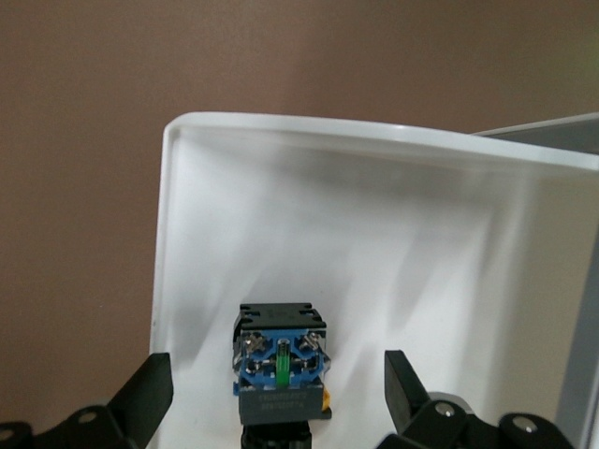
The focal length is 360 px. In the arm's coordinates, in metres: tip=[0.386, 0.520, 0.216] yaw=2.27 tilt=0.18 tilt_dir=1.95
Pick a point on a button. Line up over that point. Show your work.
Button: at (279, 397)
Where the gripper would land: (277, 357)
Gap right in the image ≈ -0.002 m
Gap up in the image ≈ -0.001 m
Image right, in the arm's axes = (cos(yaw), sin(yaw)) = (cos(2.27), sin(2.27)) = (-0.644, 0.765)
Image up, in the arm's axes = (-sin(yaw), cos(yaw)) = (-0.765, -0.644)
Move = gap right * image right + gap up * image up = -0.002 * (-0.644, 0.765) + (-0.001) * (-0.765, -0.644) = (0.002, -0.001) m
New position = tip + move = (0.386, 0.520) + (0.002, -0.001) = (0.388, 0.519) m
Length of the move = sqrt(0.002^2 + (-0.001)^2) = 0.002 m
Already lined up (within 0.02 m)? 0.002 < 0.02, so yes
